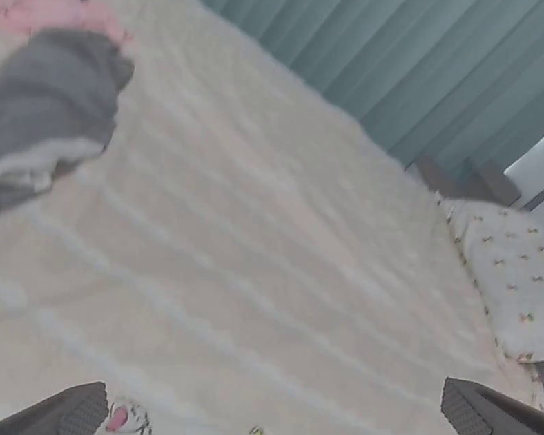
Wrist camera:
Estimate the true distance between the spot at (62, 193) and the spot at (523, 228).
(a) 62.9 centimetres (b) 134.2 centimetres (c) 91.8 centimetres
-> b
Would you say the spot at (283, 362) lies more than 21 centimetres from where the camera is?
(a) No (b) Yes
-> b
distance from the spot at (187, 92) to the spot at (434, 89)?
(a) 56.2 centimetres (b) 122.9 centimetres (c) 25.7 centimetres
-> b
